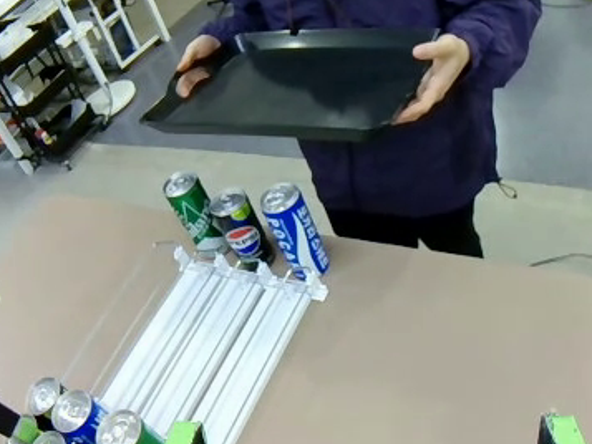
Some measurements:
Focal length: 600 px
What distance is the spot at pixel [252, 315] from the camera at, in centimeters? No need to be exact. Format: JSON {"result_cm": 77}
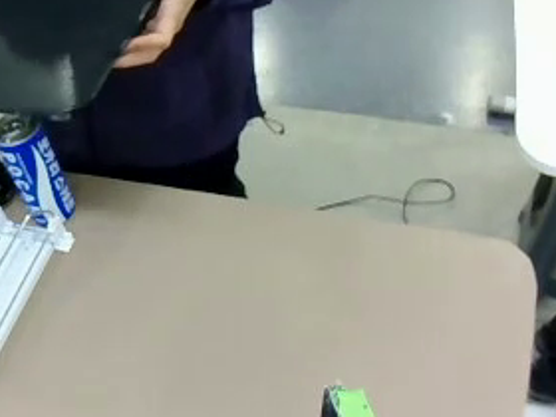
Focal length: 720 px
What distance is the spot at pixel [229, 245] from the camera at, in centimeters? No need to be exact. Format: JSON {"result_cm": 72}
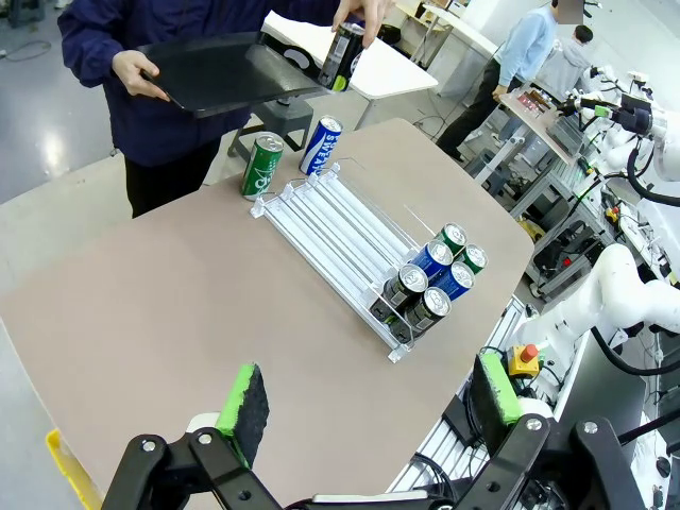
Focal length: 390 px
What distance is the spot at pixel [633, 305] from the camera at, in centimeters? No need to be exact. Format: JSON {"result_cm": 68}
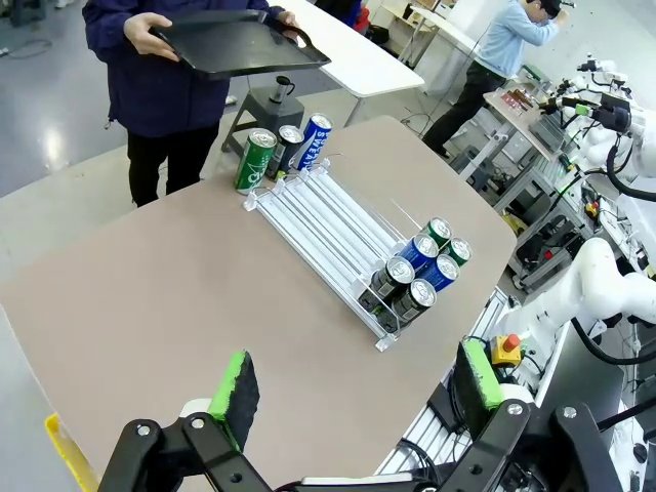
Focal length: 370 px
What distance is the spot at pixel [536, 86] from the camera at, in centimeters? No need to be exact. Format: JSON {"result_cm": 257}
